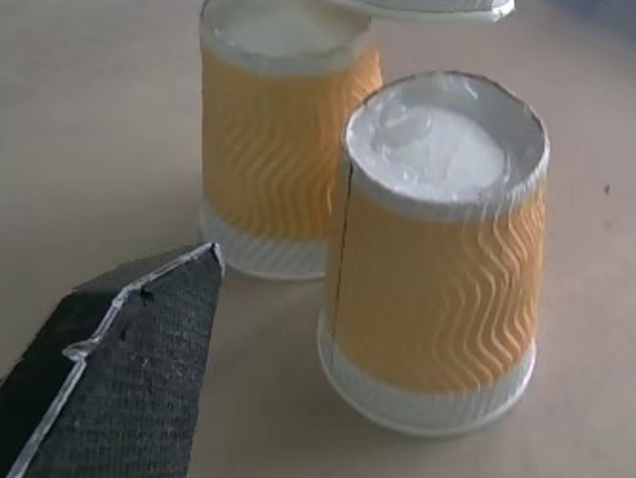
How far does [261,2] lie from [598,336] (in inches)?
6.14

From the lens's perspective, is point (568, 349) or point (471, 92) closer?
point (471, 92)

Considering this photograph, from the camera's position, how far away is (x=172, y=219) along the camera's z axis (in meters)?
0.292

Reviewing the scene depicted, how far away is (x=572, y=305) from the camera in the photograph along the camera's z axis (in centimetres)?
25.6

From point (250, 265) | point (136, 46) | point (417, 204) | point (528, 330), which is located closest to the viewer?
point (417, 204)

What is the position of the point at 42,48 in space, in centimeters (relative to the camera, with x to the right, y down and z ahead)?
(-13.0, -9.1, 36.9)

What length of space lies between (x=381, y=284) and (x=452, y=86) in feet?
0.193

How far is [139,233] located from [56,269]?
1.20 inches

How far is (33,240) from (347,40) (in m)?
0.142

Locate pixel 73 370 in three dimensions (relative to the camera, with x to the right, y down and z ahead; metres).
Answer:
(-0.021, 0.011, 0.070)

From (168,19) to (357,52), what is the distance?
18.5 centimetres

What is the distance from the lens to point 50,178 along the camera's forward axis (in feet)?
1.016

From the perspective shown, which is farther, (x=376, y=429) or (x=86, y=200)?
(x=86, y=200)

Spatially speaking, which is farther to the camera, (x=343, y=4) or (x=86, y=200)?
(x=86, y=200)

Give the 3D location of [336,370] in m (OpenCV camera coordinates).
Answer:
(0.006, 0.041, 0.238)

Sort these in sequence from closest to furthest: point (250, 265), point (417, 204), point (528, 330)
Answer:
1. point (417, 204)
2. point (528, 330)
3. point (250, 265)

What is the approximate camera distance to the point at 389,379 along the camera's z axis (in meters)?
0.221

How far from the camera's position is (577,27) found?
0.380 meters

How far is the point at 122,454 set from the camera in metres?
0.076

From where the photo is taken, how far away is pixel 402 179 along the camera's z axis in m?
0.182

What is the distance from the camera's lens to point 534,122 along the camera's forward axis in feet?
0.628

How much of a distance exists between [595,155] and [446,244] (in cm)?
15.7

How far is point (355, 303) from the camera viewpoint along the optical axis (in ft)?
0.691
